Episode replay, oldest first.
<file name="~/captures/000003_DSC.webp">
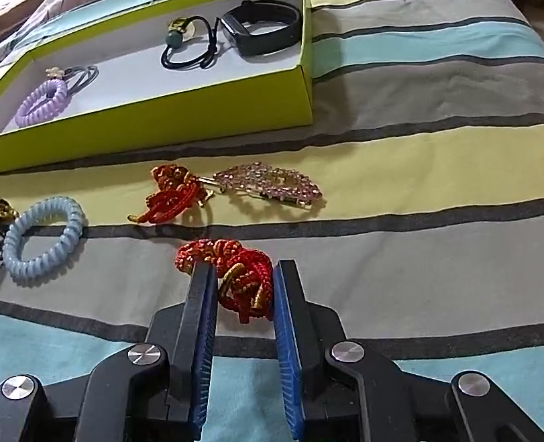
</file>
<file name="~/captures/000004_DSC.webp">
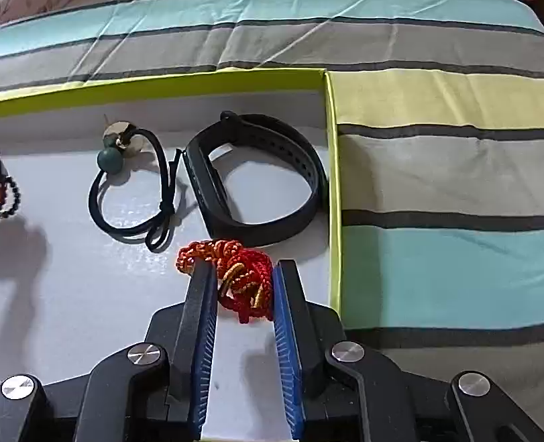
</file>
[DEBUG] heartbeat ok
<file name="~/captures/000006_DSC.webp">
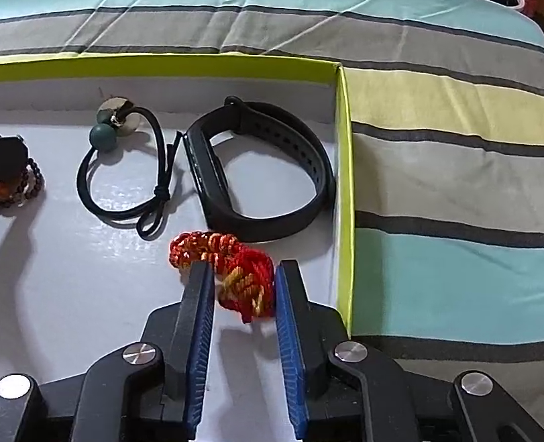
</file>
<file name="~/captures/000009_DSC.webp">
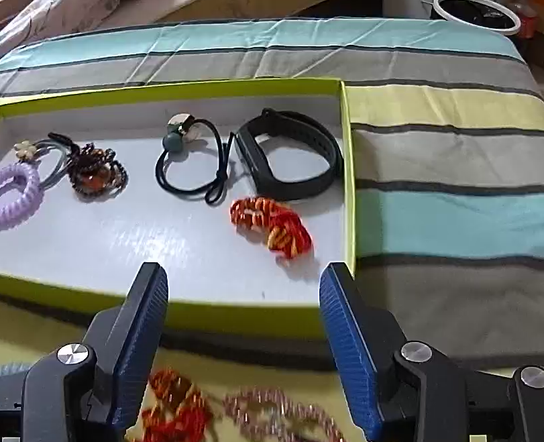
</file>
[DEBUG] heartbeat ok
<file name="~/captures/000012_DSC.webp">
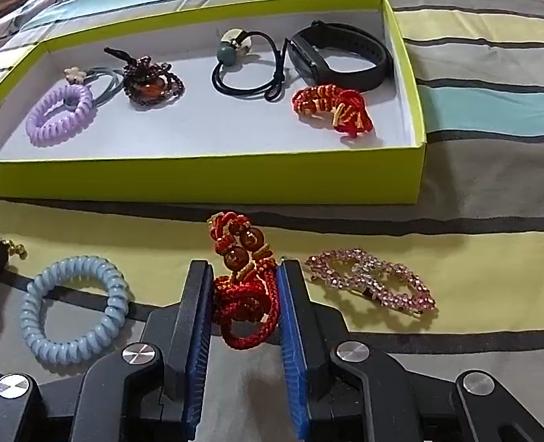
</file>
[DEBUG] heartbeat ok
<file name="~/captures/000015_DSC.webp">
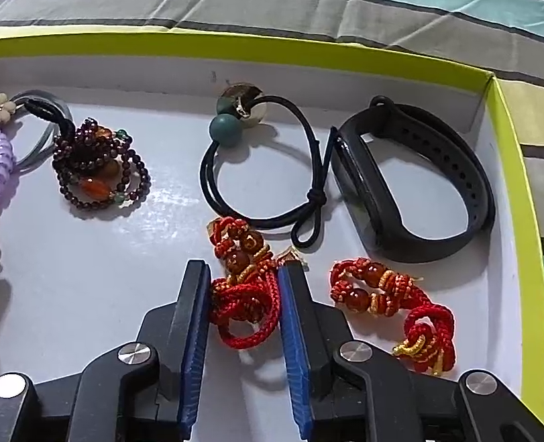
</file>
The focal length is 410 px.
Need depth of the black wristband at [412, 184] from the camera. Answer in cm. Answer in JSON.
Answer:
{"result_cm": 15.5}
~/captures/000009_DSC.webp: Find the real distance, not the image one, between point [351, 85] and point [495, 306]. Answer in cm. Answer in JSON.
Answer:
{"result_cm": 19.1}
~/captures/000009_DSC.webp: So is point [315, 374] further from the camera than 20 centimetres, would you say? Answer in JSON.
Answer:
{"result": false}
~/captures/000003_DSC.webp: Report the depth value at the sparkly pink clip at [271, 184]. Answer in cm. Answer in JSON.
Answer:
{"result_cm": 18.3}
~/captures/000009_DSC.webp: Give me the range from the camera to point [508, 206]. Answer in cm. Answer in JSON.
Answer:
{"result_cm": 20.2}
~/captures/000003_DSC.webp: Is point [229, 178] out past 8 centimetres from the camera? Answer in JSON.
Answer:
{"result": true}
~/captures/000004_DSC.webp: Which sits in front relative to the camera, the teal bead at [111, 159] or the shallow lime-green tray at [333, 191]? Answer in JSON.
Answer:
{"result": "shallow lime-green tray"}
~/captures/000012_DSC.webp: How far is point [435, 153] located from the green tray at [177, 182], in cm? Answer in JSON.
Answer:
{"result_cm": 12.2}
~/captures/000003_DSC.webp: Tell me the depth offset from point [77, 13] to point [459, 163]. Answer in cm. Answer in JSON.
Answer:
{"result_cm": -28.5}
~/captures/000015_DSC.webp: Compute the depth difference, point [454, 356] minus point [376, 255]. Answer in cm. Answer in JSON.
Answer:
{"result_cm": -3.1}
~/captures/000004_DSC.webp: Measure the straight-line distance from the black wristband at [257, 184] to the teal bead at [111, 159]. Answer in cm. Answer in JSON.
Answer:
{"result_cm": 7.4}
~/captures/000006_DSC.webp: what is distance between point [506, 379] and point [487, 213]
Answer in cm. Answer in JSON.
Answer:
{"result_cm": 7.2}
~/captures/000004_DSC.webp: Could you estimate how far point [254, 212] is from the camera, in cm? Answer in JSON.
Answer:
{"result_cm": 17.5}
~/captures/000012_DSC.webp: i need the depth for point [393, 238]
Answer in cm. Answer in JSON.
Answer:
{"result_cm": 16.8}
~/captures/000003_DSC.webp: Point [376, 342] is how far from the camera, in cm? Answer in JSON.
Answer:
{"result_cm": 13.1}
